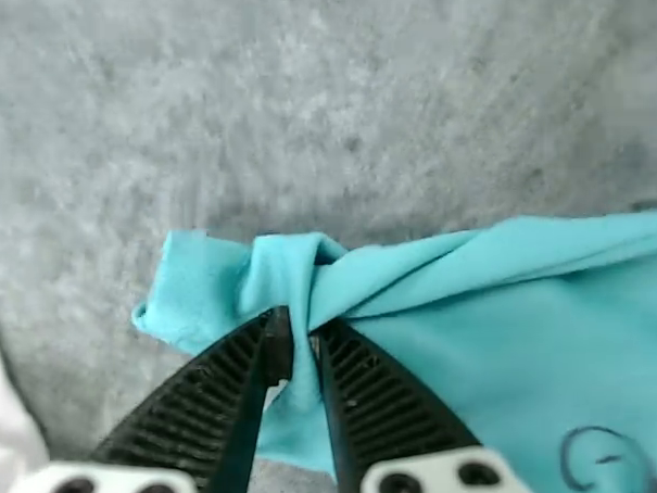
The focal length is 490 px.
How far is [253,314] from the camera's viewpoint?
12.7 cm

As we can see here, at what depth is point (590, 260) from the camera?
120mm

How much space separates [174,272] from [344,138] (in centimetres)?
5.5

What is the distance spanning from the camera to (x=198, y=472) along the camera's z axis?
0.252 ft

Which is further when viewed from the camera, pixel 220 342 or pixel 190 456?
pixel 220 342

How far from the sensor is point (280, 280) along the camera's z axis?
123 millimetres

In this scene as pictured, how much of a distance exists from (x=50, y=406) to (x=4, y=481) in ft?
0.077

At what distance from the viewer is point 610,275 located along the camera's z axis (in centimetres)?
12.4

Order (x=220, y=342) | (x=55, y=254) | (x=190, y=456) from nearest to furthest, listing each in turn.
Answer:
(x=190, y=456) → (x=220, y=342) → (x=55, y=254)

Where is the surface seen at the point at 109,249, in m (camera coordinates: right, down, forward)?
(-0.060, 0.001, 0.134)

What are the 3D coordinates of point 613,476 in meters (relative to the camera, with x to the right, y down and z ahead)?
(0.070, 0.057, 0.125)

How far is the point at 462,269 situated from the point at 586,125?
53 millimetres

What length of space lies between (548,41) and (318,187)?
0.069m

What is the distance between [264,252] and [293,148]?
0.095ft

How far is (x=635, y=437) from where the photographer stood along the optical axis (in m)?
0.125

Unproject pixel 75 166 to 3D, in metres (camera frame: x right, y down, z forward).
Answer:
(-0.066, -0.021, 0.128)

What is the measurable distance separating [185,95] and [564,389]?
0.395 ft

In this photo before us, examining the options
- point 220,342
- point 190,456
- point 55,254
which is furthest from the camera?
point 55,254

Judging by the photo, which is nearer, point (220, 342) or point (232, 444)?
point (232, 444)

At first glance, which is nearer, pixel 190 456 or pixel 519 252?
pixel 190 456

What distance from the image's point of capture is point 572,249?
119 millimetres

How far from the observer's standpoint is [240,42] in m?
0.123

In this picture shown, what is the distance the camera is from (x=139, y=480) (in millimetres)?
72
